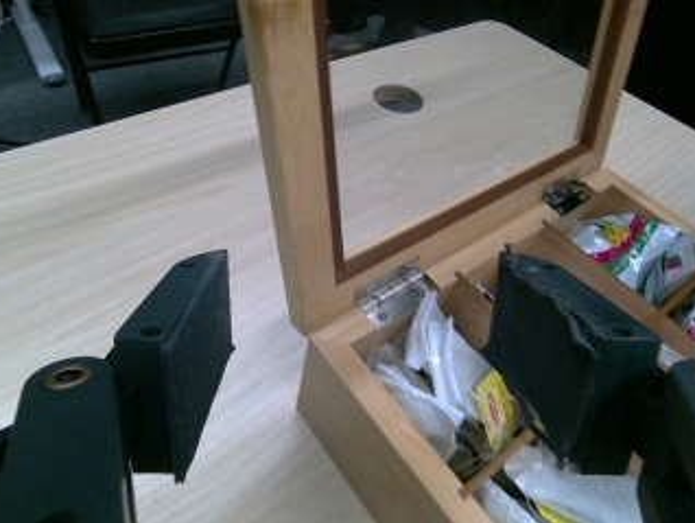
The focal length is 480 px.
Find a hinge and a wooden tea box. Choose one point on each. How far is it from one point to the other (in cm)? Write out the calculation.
Hinge: pixel (390, 298), depth ≈ 21.2 cm
Wooden tea box: pixel (427, 154), depth ≈ 21.5 cm
Difference across the image ≈ 6.7 cm
Depth difference = 21.5 - 21.2 = 0.3 cm
Total distance = √(difference across the image² + depth difference²) = √(6.7² + 0.3²) = 6.7 cm
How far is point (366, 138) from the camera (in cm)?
19.2
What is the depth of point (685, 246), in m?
0.26
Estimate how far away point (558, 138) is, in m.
0.27
